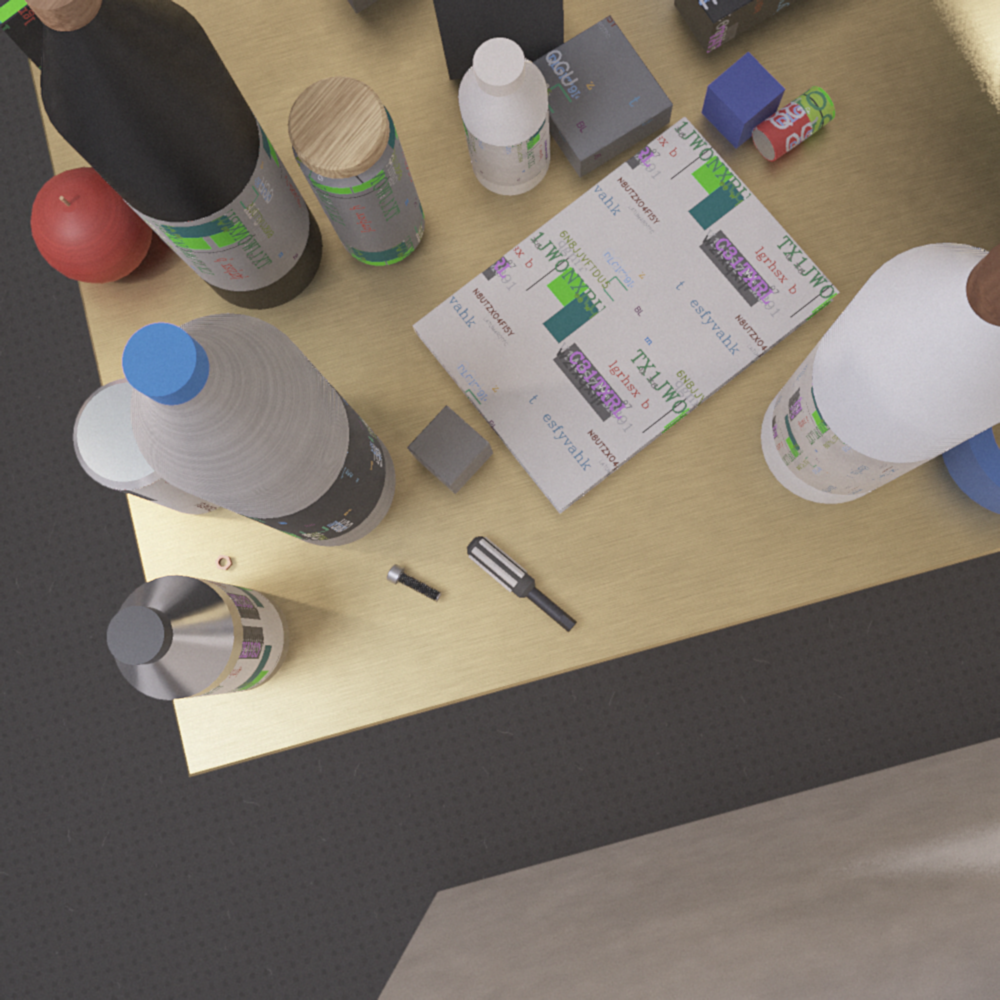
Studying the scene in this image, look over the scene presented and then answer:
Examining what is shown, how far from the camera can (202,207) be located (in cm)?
59.0

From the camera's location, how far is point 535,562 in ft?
2.36

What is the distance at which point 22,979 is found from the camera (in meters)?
1.56

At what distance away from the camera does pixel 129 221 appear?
714 mm

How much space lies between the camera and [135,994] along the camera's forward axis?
154.7 centimetres

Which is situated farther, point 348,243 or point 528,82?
point 348,243

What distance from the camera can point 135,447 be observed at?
2.035 feet

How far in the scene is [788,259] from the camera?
71.8cm

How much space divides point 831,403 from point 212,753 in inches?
17.72

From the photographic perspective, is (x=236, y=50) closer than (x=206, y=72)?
No

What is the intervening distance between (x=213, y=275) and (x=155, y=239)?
0.11 metres

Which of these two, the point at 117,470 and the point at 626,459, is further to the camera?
the point at 626,459

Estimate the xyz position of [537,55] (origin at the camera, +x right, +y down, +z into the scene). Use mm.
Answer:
(26, -309, 752)

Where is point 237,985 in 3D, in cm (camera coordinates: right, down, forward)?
(-37.3, 69.0, 153.9)

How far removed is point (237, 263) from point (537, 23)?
0.26 meters

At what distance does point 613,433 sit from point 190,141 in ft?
1.04

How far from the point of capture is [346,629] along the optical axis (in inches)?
28.36
